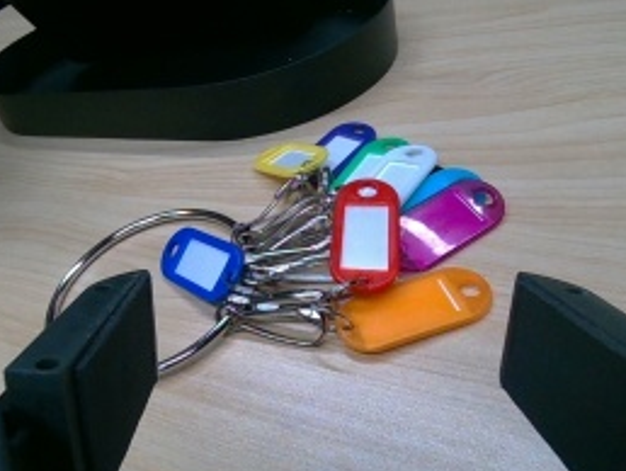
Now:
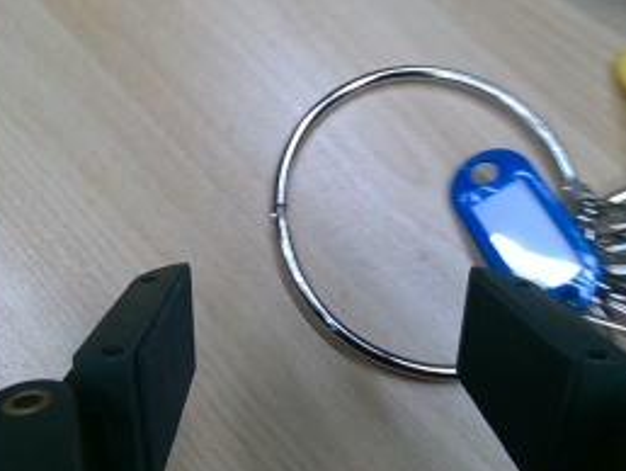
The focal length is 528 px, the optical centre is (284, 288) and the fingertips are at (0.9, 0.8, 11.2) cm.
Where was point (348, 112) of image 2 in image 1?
[95, 268]
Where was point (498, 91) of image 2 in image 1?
[178, 211]
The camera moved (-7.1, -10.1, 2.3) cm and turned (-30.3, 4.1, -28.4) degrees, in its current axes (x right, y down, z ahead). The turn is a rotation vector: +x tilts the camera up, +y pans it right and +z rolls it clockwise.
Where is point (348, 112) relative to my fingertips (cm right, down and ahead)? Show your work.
In image 1: (95, 268)
Lens distortion: small
Corrected for the turn = (95, 268) rotated by (30.3, -4.1, 28.4) degrees = (123, -177)
Disparity in y = -177 − 112 = -289 px
Pixels from centre = -177 − 288 = -465 px
Depth = (focal length × move down − pixels from centre × move ahead) ÷ disparity = (528 × (-10.1) − (-465) × 2.3) ÷ (-289) = (-5332.8 − (-1069.5)) ÷ (-289) = -4263.3 ÷ (-289) = 14.8 cm
Right of the camera = (x − centre x) × depth ÷ focal length = (348 − 284) × 14.8 ÷ 528 = 1.8 cm
Down from the camera = (y − centre y) × depth ÷ focal length = (112 − 288) × 14.8 ÷ 528 = -4.9 cm
From the fingertips = (right, down, depth) − fingertips = (1.8, -4.9, 14.8) − (0.9, 0.8, 11.2) = (0.9, -5.7, 3.6) cm
If I closed now, would that point be between the fingertips? no
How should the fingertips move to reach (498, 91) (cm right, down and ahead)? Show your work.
In image 1: (178, 211)
Lens distortion: small
Corrected for the turn = (178, 211) rotated by (30.3, -4.1, 28.4) degrees = (251, -198)
Disparity in y = -198 − 91 = -289 px
Pixels from centre = -198 − 288 = -486 px
Depth = (focal length × move down − pixels from centre × move ahead) ÷ disparity = (528 × (-10.1) − (-486) × 2.3) ÷ (-289) = (-5332.8 − (-1117.8)) ÷ (-289) = -4215 ÷ (-289) = 14.6 cm
Right of the camera = (x − centre x) × depth ÷ focal length = (498 − 284) × 14.6 ÷ 528 = 5.9 cm
Down from the camera = (y − centre y) × depth ÷ focal length = (91 − 288) × 14.6 ÷ 528 = -5.4 cm
From the fingertips = (right, down, depth) − fingertips = (5.9, -5.4, 14.6) − (0.9, 0.8, 11.2) = (5.0, -6.2, 3.4) cm
If I closed now, would that point be between the fingertips? no
